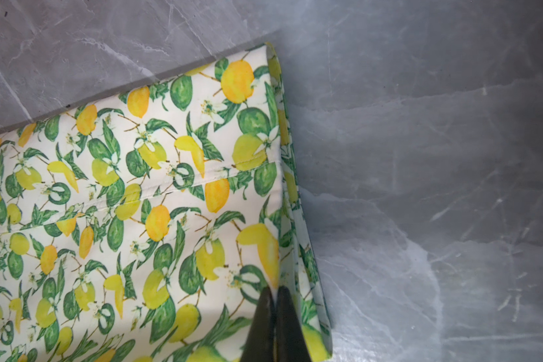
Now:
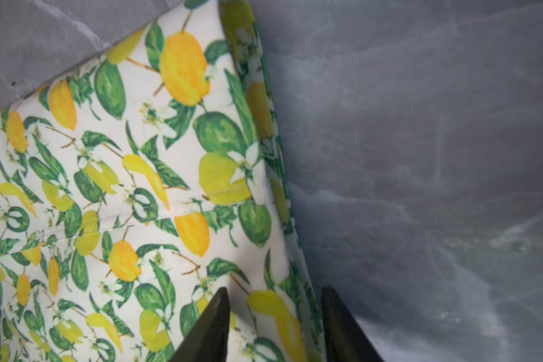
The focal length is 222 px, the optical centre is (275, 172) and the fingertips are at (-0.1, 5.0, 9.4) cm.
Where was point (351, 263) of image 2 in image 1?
[343, 243]
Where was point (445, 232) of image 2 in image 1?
[399, 218]
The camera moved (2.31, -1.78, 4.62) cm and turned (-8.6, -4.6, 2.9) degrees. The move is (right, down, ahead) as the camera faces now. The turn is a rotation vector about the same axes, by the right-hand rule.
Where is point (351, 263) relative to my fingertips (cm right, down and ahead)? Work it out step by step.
In image 1: (343, 243)
Lens distortion: small
With the camera's turn undone = (343, 243) rotated by (8.6, 4.6, -2.9) degrees = (363, 205)
Disparity in y = 205 - 263 = -58 px
Pixels from centre = 205 - 172 = 33 px
Depth = (focal length * move down - pixels from centre * move ahead) / disparity = (222 * (-1.78) - 33 * 4.62) / (-58) = (-395.16 - 152.46) / (-58) = -547.62 / (-58) = 9.4 cm
Right of the camera: about 3.2 cm
Down from the camera: about 3.6 cm
Offset = (right, down, depth) - fingertips = (3.2, 3.6, 9.4) - (-0.1, 5.0, 9.4) = (3.3, -1.4, 0.0) cm
If I closed now, would that point be between the fingertips? maybe
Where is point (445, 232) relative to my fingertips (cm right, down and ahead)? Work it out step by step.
In image 1: (399, 218)
Lens distortion: small
With the camera's turn undone = (399, 218) rotated by (8.6, 4.6, -2.9) degrees = (422, 179)
Disparity in y = 179 - 232 = -53 px
Pixels from centre = 179 - 172 = 7 px
Depth = (focal length * move down - pixels from centre * move ahead) / disparity = (222 * (-1.78) - 7 * 4.62) / (-53) = (-395.16 - 32.34) / (-53) = -427.5 / (-53) = 8.1 cm
Right of the camera = (x - centre x) * depth / focal length = (445 - 275) * 8.1 / 222 = 6.2 cm
Down from the camera = (y - centre y) * depth / focal length = (232 - 172) * 8.1 / 222 = 2.2 cm
Offset = (right, down, depth) - fingertips = (6.2, 2.2, 8.1) - (-0.1, 5.0, 9.4) = (6.3, -2.8, -1.3) cm
If I closed now, would that point be between the fingertips? no
